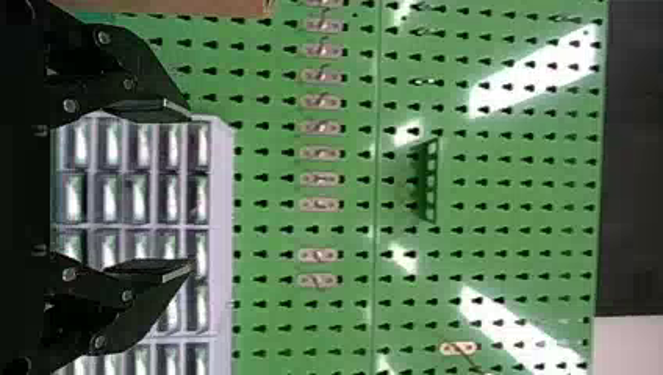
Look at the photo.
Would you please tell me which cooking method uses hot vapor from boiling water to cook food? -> Steaming
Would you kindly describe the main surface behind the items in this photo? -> It is a green board with rows of dark, keyhole-like holes.
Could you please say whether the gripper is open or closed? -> It is open.
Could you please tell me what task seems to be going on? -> The gripper seems to be reaching toward or handling a pale gray unit with rows of compartments.
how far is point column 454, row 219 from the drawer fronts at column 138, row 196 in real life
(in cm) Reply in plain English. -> Looks like 63.1 centimeters.
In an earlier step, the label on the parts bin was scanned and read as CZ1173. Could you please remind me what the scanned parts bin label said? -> CZ1173
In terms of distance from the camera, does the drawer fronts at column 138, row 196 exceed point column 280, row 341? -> No.
